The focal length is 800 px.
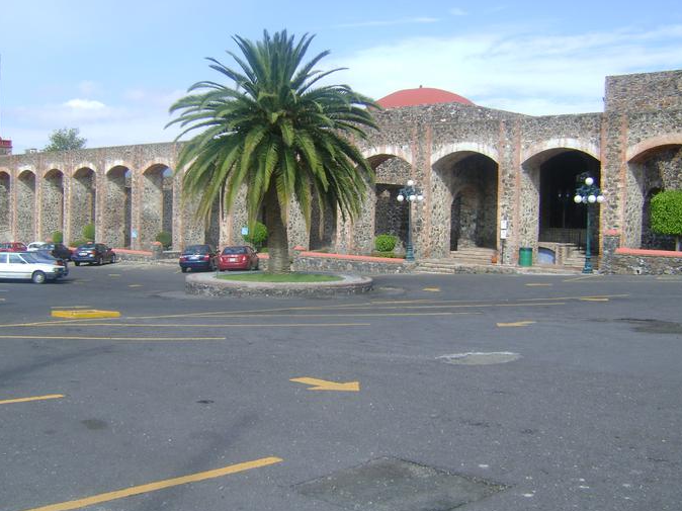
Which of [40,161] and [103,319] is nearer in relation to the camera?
[103,319]

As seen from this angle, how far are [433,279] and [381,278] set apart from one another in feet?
8.24

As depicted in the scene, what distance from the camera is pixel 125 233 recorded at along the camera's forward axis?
5854 centimetres

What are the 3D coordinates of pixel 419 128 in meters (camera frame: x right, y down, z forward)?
(3.88, -6.31, 39.32)

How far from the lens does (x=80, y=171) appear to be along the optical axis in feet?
192

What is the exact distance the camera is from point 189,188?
25378mm

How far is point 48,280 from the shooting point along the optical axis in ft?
105

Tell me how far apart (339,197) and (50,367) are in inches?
643

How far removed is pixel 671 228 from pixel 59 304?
23375mm

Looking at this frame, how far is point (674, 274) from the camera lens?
28.5 m

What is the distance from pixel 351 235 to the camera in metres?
41.7

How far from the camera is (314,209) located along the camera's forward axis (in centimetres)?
4766

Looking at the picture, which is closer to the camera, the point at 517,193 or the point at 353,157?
the point at 353,157

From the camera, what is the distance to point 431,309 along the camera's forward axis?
19.1 meters

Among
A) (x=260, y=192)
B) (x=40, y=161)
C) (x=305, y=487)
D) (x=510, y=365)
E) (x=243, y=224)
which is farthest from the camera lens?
(x=40, y=161)

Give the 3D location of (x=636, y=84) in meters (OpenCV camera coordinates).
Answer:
(16.17, -9.35, 43.43)

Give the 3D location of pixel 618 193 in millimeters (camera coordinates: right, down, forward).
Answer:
(11575, -2575, 33214)

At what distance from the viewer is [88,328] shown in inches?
619

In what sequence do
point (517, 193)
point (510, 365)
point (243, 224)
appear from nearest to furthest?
1. point (510, 365)
2. point (517, 193)
3. point (243, 224)

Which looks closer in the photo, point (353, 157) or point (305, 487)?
point (305, 487)

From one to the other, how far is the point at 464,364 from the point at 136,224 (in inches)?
1788

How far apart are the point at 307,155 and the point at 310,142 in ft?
1.91

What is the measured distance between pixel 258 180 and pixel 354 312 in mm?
6841
